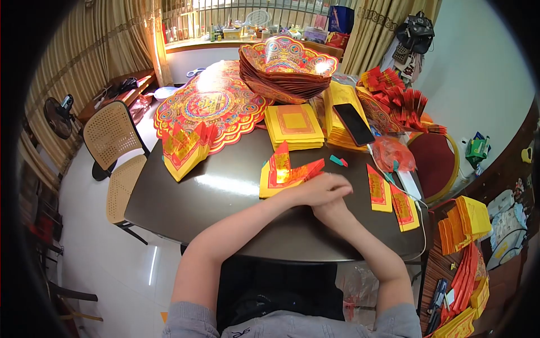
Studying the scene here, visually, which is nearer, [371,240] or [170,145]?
[371,240]

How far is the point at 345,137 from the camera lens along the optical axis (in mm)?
546

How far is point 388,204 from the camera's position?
0.459 metres

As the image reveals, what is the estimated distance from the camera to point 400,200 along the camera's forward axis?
0.463m

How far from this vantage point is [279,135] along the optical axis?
0.520 meters

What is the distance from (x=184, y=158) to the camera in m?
0.429

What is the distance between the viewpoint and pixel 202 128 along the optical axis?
44.8 centimetres

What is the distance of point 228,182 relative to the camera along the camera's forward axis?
7.829ft

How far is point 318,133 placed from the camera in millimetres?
548

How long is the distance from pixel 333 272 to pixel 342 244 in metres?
0.271

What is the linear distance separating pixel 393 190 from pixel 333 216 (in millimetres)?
296

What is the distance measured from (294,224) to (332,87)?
1.875 ft

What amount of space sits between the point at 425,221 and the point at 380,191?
0.729 ft

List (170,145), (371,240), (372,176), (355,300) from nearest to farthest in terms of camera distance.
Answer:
1. (371,240)
2. (170,145)
3. (372,176)
4. (355,300)

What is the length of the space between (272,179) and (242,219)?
6.70 inches

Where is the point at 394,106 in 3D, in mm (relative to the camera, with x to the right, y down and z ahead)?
(478, -281, 589)

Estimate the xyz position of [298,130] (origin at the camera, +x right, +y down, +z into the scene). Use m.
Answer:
(0.051, -0.133, 0.541)

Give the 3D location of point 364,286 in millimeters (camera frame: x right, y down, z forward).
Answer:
(549, 768, 876)

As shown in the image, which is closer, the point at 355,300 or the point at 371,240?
the point at 371,240

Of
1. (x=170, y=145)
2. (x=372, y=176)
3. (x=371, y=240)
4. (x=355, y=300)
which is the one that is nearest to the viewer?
(x=371, y=240)

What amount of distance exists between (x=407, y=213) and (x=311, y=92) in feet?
1.712

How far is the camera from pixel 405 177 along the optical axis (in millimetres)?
521

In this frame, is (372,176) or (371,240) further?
(372,176)
